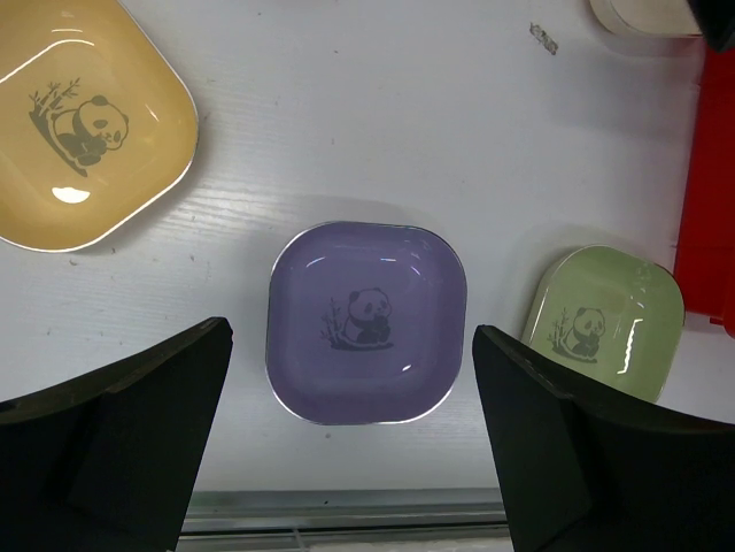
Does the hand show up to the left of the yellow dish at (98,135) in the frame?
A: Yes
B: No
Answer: B
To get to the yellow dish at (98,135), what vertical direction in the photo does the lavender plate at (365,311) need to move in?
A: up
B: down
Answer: A
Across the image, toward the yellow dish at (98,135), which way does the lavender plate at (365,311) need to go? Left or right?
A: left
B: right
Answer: A
